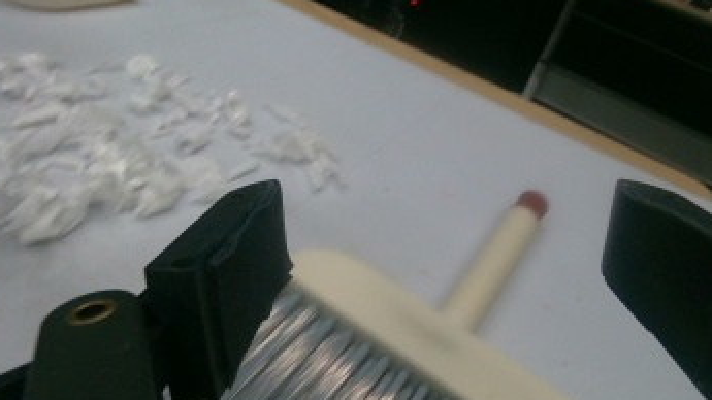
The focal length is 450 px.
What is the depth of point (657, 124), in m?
1.504
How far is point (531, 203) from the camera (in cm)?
30.3
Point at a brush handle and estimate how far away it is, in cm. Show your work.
Location: (475, 291)
Endpoints: (482, 248), (513, 269)
Size in pixels = √((513 - 482)² + (269 - 248)²) = 37 px
True size ≈ 2.1 cm
Distance = focal length × true size / size in pixels = 450 × 2.1 / 37 = 25.5 cm
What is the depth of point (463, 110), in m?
0.427
